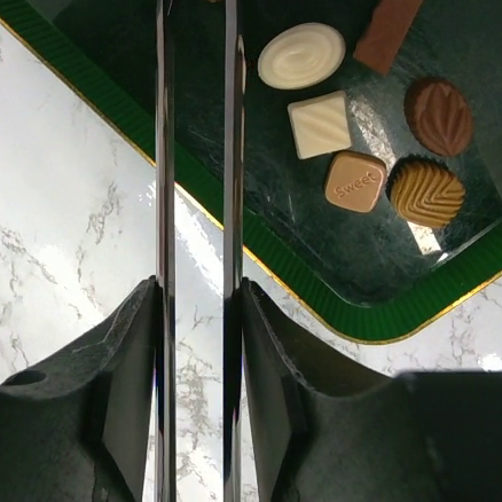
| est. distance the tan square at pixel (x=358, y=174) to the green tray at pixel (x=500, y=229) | 7.2 centimeters |
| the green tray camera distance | 20.8 centimeters |
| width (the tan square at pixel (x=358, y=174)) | 2.5 centimeters |
